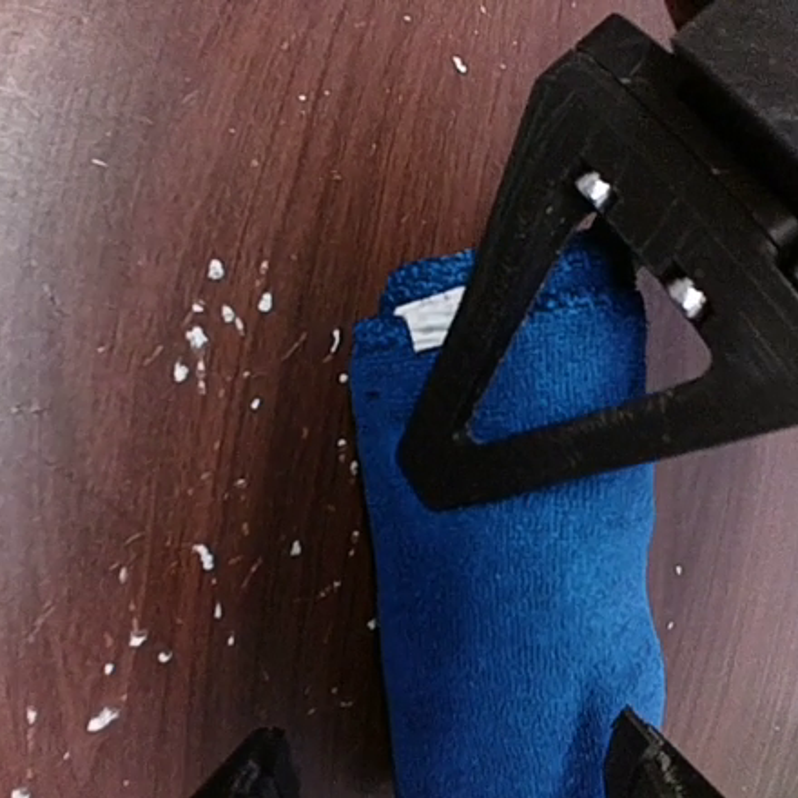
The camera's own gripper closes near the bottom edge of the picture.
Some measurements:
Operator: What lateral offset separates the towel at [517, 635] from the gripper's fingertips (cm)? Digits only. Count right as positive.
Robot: +1.2
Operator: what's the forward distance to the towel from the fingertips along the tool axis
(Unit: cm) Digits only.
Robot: 2.3
